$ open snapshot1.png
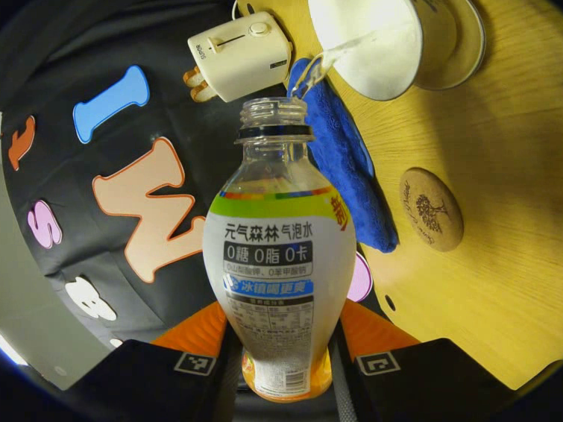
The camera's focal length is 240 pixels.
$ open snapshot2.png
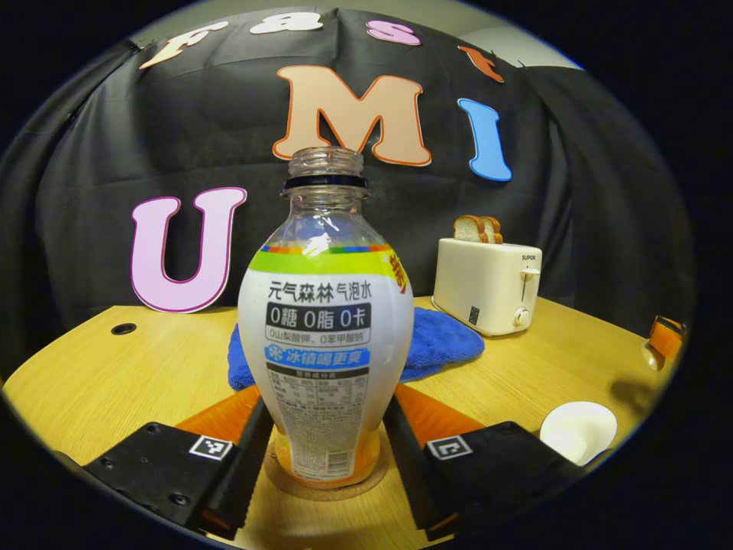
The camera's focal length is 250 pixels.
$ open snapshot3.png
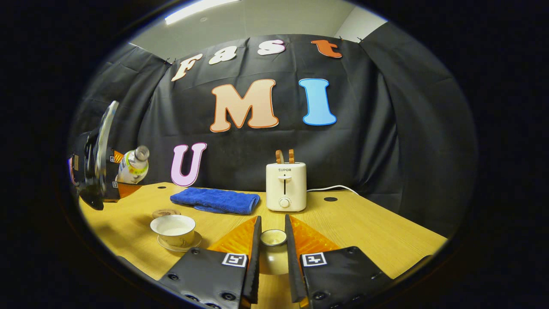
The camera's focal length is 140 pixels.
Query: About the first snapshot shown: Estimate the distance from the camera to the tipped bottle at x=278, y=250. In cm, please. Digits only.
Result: 7.1
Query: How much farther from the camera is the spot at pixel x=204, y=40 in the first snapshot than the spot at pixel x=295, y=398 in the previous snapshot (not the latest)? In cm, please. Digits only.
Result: 17.7
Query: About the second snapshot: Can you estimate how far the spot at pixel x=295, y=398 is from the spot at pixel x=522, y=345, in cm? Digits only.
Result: 35.2
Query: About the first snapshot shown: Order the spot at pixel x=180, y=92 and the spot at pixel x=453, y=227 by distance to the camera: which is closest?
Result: spot at pixel x=453, y=227
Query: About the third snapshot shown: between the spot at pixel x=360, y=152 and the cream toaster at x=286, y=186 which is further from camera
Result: spot at pixel x=360, y=152
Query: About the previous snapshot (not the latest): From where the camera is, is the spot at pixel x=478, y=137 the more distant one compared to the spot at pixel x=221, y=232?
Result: Yep.
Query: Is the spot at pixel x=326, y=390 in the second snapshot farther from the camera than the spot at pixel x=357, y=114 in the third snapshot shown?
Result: Nope.
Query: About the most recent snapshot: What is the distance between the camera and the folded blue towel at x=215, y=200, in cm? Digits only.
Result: 43.1
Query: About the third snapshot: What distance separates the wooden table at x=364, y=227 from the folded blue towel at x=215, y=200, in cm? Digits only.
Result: 46.8
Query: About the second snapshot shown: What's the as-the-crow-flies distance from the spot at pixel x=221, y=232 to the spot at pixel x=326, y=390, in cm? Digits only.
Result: 45.1
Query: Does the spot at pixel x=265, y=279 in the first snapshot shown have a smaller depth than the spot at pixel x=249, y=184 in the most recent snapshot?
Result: Yep.
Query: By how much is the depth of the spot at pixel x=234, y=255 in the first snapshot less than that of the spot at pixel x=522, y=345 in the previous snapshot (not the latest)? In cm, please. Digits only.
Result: 22.6
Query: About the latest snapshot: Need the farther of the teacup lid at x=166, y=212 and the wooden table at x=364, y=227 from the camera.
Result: teacup lid
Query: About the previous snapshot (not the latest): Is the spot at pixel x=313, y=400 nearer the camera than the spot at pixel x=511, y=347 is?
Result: Yep.
